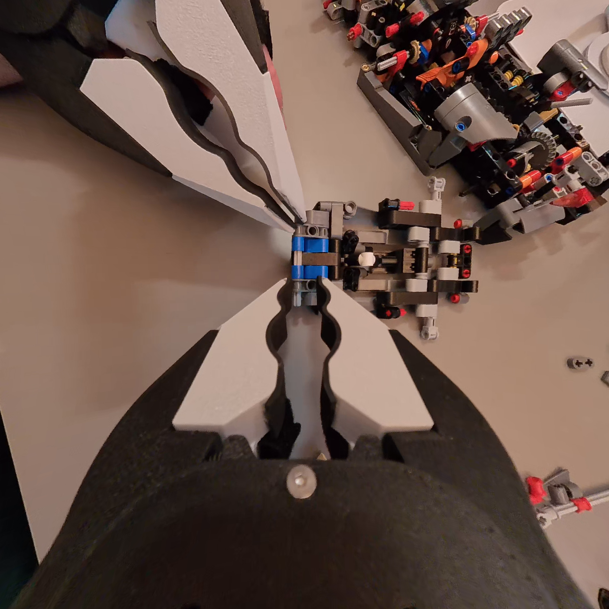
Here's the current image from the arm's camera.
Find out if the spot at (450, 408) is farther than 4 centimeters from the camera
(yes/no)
Yes
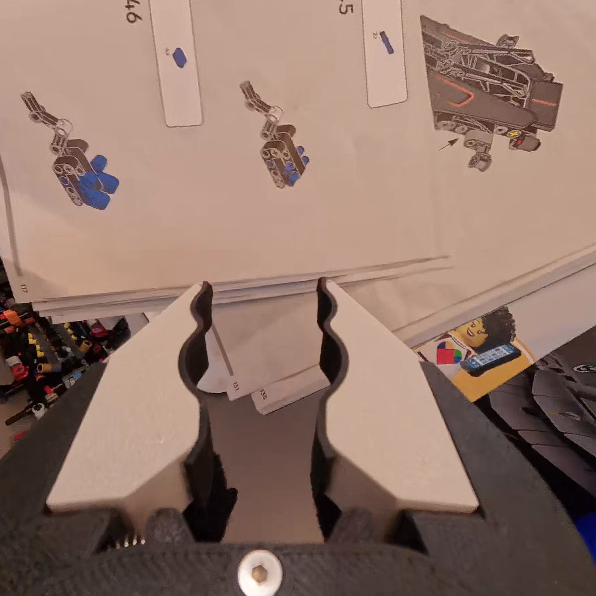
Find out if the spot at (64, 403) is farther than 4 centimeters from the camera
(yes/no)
Yes
